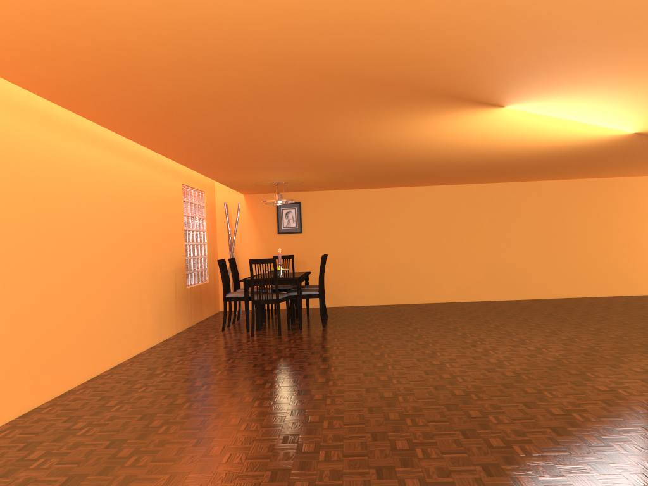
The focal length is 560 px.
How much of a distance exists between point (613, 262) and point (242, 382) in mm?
6416

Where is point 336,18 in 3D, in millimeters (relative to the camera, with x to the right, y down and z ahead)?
(44, -798, 1991)

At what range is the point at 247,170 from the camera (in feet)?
19.0

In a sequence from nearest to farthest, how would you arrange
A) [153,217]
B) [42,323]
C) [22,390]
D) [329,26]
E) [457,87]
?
[329,26], [457,87], [22,390], [42,323], [153,217]

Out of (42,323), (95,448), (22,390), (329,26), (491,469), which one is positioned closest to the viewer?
(329,26)

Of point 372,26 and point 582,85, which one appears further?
point 582,85

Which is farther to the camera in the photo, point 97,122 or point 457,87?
point 97,122

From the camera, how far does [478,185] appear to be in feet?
26.9

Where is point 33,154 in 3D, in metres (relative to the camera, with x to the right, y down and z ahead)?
(-1.81, -0.55, 3.50)

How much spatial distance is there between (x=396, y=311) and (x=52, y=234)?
476 cm

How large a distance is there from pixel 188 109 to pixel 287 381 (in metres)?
1.88

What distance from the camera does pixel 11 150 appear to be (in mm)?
3259

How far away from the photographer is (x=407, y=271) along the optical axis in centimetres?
822

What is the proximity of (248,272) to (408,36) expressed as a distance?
21.0 feet

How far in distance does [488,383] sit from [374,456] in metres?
1.39

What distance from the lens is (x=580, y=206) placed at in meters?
8.12

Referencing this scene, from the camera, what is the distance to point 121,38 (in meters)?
2.09

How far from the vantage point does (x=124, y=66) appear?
2.41 metres

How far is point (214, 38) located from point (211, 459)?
5.74 ft

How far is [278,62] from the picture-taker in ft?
8.04

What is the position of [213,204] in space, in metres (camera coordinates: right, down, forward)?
(-1.62, -0.57, 8.21)

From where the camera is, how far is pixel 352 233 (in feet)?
27.1

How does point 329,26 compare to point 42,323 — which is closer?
point 329,26
